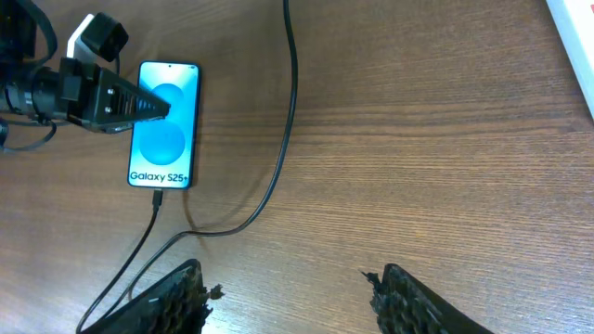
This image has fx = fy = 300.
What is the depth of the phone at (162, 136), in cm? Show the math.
Real span ≈ 15.7 cm
Opposite edges: (158, 187), (170, 62)
Span in pixels = √((170 − 158)² + (187 − 62)²) = 126 px
Distance = focal length × real span ÷ span in pixels = 300 × 15.7 ÷ 126 = 37.4 cm
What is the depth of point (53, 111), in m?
0.31
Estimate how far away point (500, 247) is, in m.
0.23
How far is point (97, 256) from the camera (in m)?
0.44
